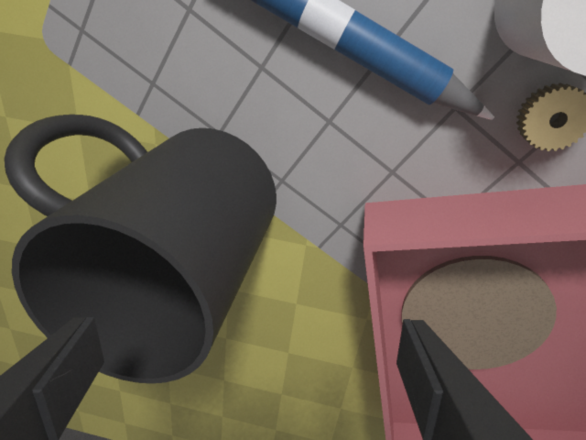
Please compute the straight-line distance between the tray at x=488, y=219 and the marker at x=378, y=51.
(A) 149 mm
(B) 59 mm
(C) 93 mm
(C) 93 mm

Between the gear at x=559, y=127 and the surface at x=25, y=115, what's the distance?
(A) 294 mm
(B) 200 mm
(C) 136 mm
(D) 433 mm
(A) 294 mm

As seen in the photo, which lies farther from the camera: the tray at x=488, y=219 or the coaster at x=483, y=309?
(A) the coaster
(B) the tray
(A) the coaster

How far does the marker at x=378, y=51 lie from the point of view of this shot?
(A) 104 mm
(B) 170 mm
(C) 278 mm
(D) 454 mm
(B) 170 mm

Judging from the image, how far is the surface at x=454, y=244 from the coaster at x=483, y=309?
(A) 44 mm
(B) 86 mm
(B) 86 mm

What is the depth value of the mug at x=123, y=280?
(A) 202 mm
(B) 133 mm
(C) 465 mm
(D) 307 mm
(A) 202 mm

